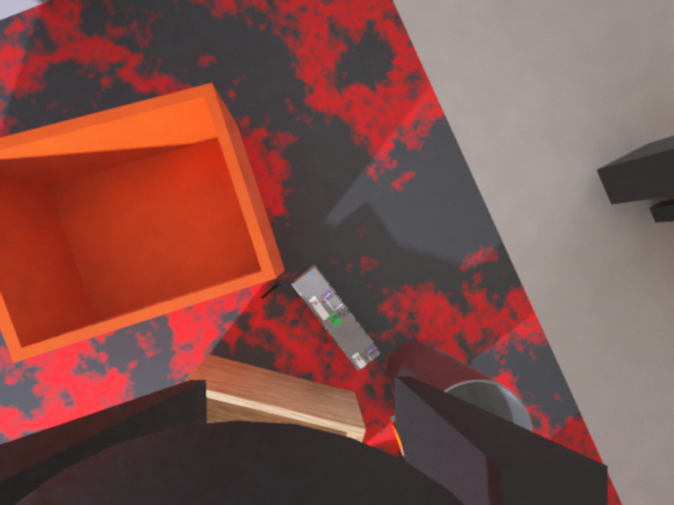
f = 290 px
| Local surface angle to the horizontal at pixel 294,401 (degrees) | 90° |
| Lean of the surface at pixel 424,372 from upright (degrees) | 5° |
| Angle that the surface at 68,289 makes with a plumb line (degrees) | 0° |
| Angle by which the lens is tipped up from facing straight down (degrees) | 5° |
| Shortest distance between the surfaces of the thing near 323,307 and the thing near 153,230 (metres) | 0.013 m |
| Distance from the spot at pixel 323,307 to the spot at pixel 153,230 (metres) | 0.176 m |
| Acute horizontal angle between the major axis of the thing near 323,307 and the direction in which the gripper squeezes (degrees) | 54° |
